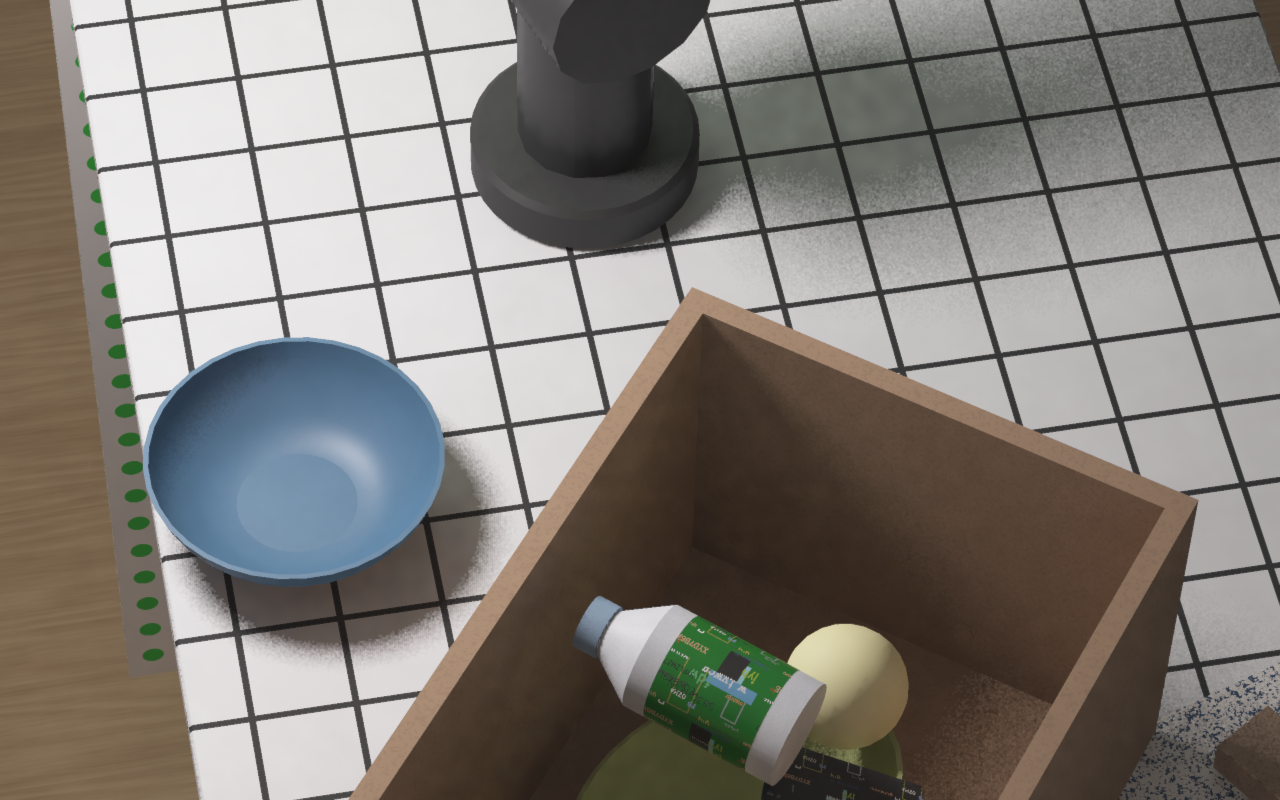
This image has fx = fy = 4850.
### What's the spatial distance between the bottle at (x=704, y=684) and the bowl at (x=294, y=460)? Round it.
about 0.4 meters

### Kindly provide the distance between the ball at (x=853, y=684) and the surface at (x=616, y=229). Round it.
about 0.5 meters

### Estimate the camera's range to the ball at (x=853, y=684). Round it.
about 2.5 meters

